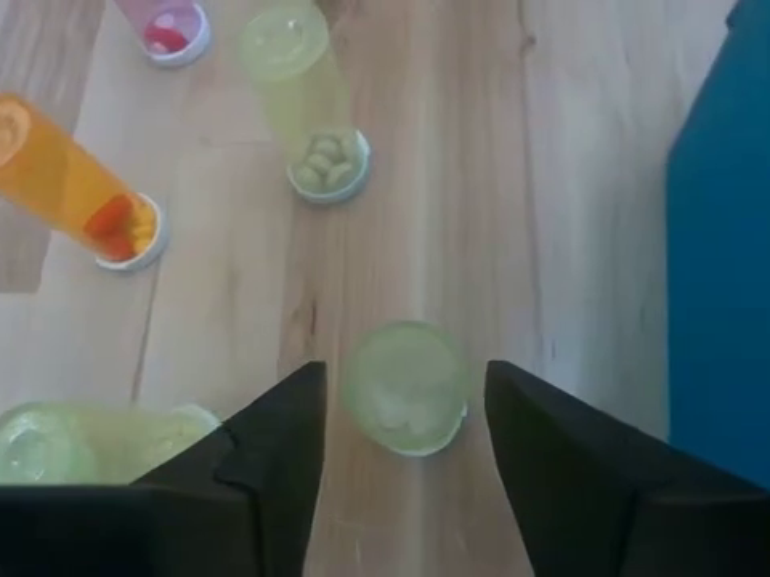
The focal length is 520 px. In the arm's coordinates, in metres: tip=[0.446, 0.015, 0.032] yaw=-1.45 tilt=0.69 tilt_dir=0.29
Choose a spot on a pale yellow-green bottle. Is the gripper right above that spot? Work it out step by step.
Pale yellow-green bottle: pixel (405, 385)
Spot straight below the gripper: (415, 402)
Gap right in the picture ≈ -0.003 m
Gap up in the picture ≈ 0.004 m
Picture right, in the arm's axes = (cos(yaw), sin(yaw)) = (cos(-1.45), sin(-1.45)) = (0.121, -0.993)
Picture up, in the arm's axes = (-sin(yaw), cos(yaw)) = (0.993, 0.121)
Move = gap right × picture right + gap up × picture up = -0.003 × (0.121, -0.993) + 0.004 × (0.993, 0.121) = (0.004, 0.003) m
Goal = tip + move = (0.446, 0.015) + (0.004, 0.003) = (0.450, 0.018) m
Length of the move = √(0.004² + 0.003²) = 0.005 m
Lined up (within 0.02 m)? 0.005 < 0.02, so yes
